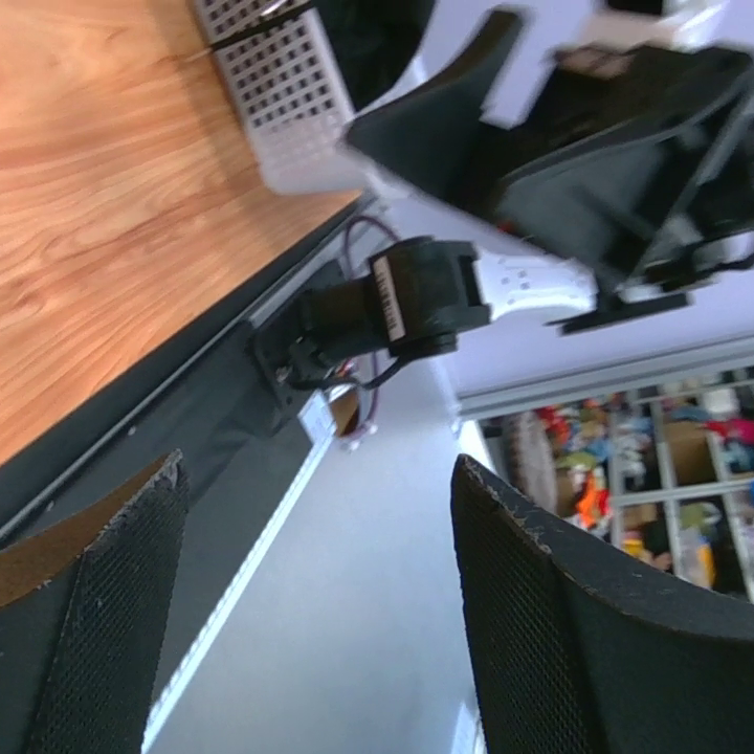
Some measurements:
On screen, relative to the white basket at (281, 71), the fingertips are lower.
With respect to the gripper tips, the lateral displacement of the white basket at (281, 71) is 3.3 cm left.
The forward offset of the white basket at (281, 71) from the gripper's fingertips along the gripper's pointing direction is 43.0 cm.
